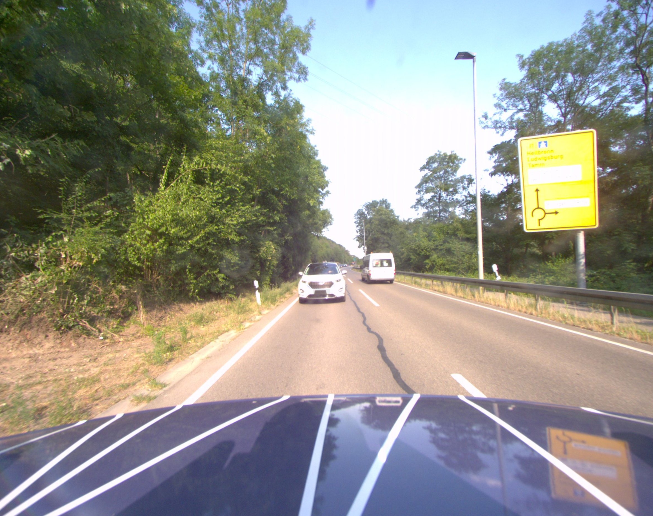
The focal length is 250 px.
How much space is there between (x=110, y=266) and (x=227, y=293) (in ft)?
12.9

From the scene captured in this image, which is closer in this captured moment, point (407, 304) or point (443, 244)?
point (407, 304)

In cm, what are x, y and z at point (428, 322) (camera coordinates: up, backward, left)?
(-178, -685, -282)

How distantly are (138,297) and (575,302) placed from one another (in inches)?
431

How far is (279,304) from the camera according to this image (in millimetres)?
10852

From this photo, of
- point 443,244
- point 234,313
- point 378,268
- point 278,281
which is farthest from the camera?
point 443,244

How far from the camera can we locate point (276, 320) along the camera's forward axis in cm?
786

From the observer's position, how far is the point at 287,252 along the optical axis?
18.8 metres

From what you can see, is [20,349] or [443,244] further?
[443,244]

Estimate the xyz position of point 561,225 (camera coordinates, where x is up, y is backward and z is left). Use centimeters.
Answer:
(110, -854, -806)

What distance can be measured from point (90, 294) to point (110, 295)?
384mm

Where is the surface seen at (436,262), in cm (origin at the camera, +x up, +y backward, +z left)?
(-50, -2606, -1142)

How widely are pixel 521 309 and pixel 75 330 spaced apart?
37.9ft

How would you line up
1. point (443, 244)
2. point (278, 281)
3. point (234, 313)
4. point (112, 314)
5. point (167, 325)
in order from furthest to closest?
1. point (443, 244)
2. point (278, 281)
3. point (234, 313)
4. point (167, 325)
5. point (112, 314)

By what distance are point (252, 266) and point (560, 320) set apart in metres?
11.5

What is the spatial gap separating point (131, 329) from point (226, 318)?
2.60m

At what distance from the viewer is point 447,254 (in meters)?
25.0

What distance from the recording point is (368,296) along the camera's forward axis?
12.8 meters

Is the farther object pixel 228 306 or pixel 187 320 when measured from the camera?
pixel 228 306

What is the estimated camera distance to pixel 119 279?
652 cm

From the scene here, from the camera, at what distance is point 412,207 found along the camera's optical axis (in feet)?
114

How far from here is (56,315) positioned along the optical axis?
4703mm

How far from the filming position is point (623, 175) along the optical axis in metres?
15.9
